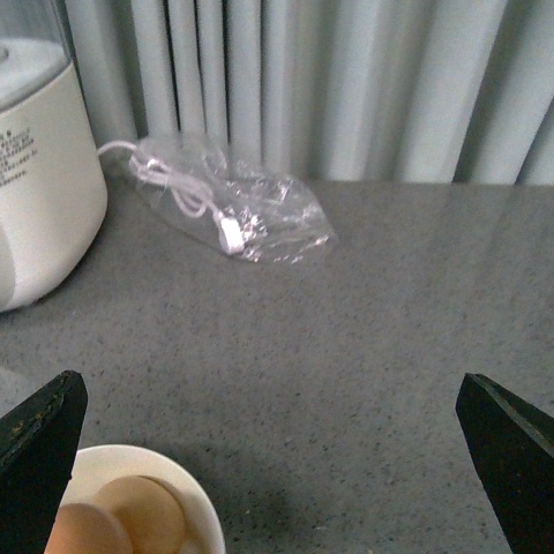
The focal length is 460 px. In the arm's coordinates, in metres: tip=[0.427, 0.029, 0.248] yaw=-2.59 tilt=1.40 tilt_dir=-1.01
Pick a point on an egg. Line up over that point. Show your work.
Egg: pixel (84, 530)
Spot straight below the gripper: below the picture
Gap right in the picture ≈ -0.071 m
Gap up in the picture ≈ 0.012 m
Picture right, in the arm's axes = (cos(yaw), sin(yaw)) = (cos(-2.59), sin(-2.59)) = (-0.852, -0.524)
Picture up, in the arm's axes = (-sin(yaw), cos(yaw)) = (0.524, -0.852)
Move = gap right · picture right + gap up · picture up = -0.071 · (-0.852, -0.524) + 0.012 · (0.524, -0.852) = (0.067, 0.027) m
Goal = tip + move = (0.427, 0.029) + (0.067, 0.027) = (0.494, 0.056) m
Distance to move = √(0.067² + 0.027²) = 0.072 m
Lined up before moving (within 0.02 m)? 0.072 ≥ 0.02, so no
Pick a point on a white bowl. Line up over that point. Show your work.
White bowl: pixel (98, 464)
Spot straight below the gripper: below the picture
Gap right in the picture ≈ -0.085 m
Gap up in the picture ≈ 0.059 m
Picture right, in the arm's axes = (cos(yaw), sin(yaw)) = (cos(-2.59), sin(-2.59)) = (-0.852, -0.524)
Picture up, in the arm's axes = (-sin(yaw), cos(yaw)) = (0.524, -0.852)
Move = gap right · picture right + gap up · picture up = -0.085 · (-0.852, -0.524) + 0.059 · (0.524, -0.852) = (0.103, -0.006) m
Goal = tip + move = (0.427, 0.029) + (0.103, -0.006) = (0.530, 0.023) m
Distance to move = √(0.103² + (-0.006)²) = 0.103 m
Lined up before moving (within 0.02 m)? 0.103 ≥ 0.02, so no
